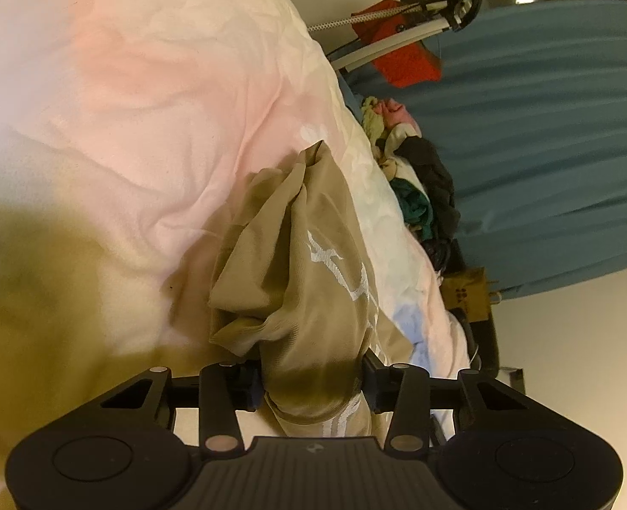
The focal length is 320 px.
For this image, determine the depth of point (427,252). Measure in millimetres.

Approximately 1220 mm

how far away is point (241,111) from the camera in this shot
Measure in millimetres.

Approximately 219 mm

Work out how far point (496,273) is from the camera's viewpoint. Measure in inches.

Approximately 70.0 in

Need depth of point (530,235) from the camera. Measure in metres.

Approximately 1.533 m

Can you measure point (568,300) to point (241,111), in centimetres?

Approximately 223.8 cm

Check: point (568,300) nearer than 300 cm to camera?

Yes

